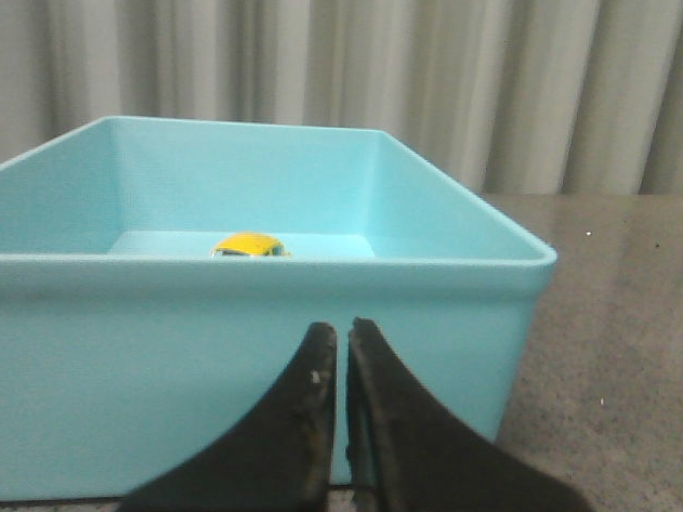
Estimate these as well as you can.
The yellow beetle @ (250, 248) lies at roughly 13.7 inches from the camera.
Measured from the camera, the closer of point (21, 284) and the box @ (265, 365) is point (21, 284).
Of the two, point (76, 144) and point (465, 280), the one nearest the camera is point (465, 280).
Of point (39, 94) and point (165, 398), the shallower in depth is point (165, 398).
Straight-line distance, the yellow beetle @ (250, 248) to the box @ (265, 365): 6.4 inches.
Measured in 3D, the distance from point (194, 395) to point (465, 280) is 4.2 inches.
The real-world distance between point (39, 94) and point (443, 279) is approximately 21.6 inches.
